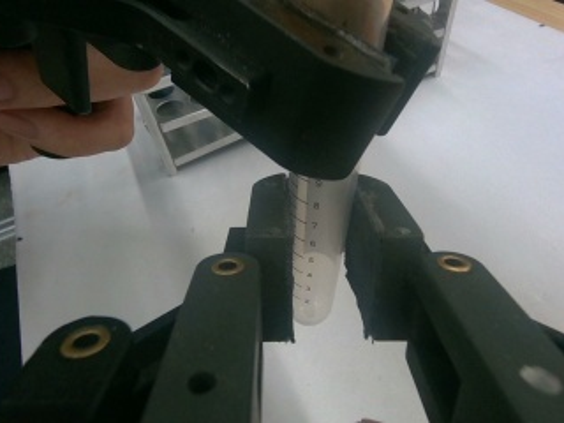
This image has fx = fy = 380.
How far away does the tube near <318, 256> sit from the point where this was shot (centimetres)? Just the number.
9.8
What's the distance to the surface at <415, 302> from the camera position (centimetres)? Just the number.
7.9
how far behind the surface at <372, 187>, depth-wise, is the surface at <4, 256> (centimetres)? Just the number.
94.3
From the camera, how far is the surface at <351, 43> (centimetres)? Just the number.
6.6
